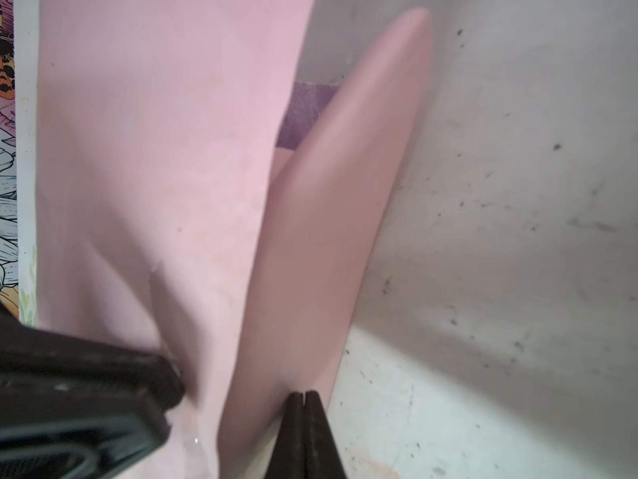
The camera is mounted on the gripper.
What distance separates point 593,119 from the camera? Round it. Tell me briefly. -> That's 8 centimeters.
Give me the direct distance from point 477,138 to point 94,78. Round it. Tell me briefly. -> About 12 centimeters apart.
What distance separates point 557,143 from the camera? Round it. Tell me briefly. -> The depth is 9 centimeters.
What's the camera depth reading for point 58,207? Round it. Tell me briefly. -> It's 10 centimeters away.
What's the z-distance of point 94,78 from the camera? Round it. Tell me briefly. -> Its depth is about 8 centimeters.
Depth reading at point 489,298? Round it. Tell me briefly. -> The depth is 10 centimeters.
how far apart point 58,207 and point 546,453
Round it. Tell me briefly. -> They're about 19 centimeters apart.
